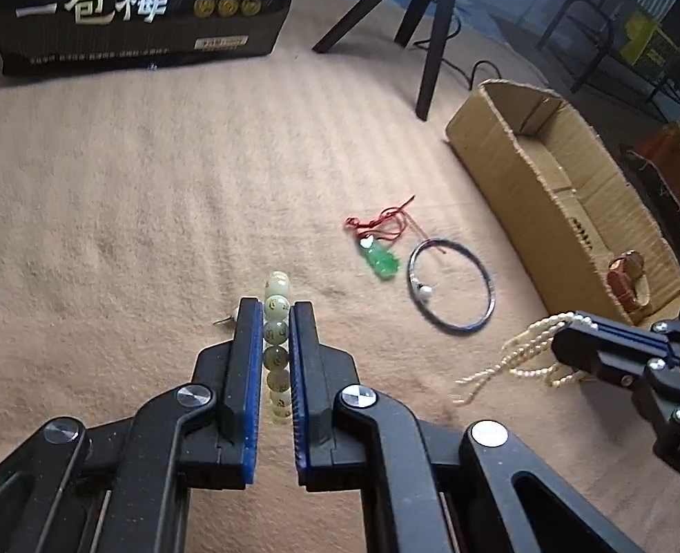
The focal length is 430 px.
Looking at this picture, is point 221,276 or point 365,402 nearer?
point 365,402

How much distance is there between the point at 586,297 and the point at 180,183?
288 mm

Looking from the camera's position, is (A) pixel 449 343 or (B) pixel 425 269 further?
(B) pixel 425 269

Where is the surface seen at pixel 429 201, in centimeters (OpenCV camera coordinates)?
(7.0, -5.5, 31.8)

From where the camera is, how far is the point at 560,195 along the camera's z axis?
0.40 metres

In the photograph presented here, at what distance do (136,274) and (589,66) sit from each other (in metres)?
1.97

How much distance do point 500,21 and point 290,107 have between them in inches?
77.81

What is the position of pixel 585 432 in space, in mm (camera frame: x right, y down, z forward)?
(192, 126, 274)

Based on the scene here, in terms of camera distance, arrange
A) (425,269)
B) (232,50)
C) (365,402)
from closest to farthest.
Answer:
(365,402) < (425,269) < (232,50)

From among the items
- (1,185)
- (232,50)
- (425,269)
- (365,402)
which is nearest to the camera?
(365,402)

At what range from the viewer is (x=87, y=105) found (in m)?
0.24

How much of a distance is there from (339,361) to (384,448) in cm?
3.1

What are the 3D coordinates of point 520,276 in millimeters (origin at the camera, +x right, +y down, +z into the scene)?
(145, 5, 318)

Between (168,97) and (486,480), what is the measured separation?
0.992 feet

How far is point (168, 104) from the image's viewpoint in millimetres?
266

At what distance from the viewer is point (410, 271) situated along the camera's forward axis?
0.28 metres

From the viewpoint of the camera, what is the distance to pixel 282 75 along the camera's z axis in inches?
12.96

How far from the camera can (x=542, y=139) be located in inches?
17.08

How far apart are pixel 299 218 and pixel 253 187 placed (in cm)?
3.5

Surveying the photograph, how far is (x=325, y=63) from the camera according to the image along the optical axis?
14.31 inches

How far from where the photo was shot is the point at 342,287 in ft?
0.83

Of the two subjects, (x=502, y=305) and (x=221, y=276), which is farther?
(x=502, y=305)

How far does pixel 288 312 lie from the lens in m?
0.12
